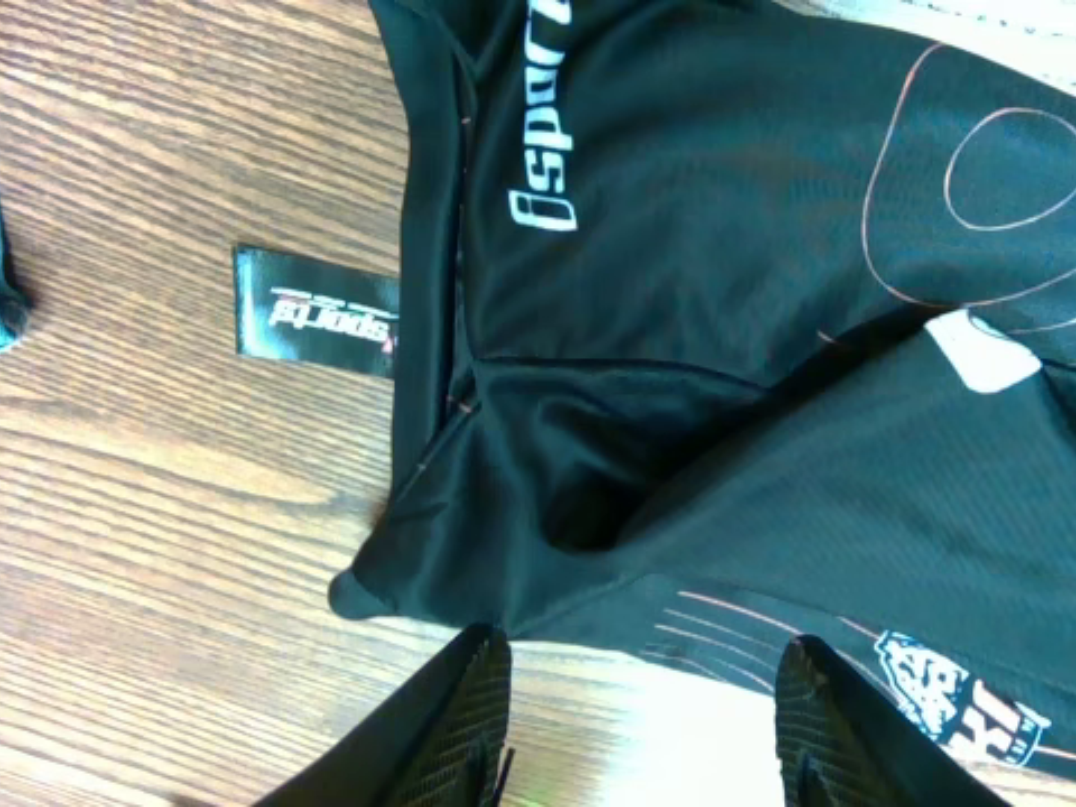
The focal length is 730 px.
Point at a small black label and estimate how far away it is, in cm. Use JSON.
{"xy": [314, 308], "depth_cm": 19.1}
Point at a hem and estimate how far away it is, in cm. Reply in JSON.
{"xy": [436, 270], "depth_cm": 17.6}
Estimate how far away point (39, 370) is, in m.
0.21
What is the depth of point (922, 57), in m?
0.14
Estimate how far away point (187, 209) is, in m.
0.18
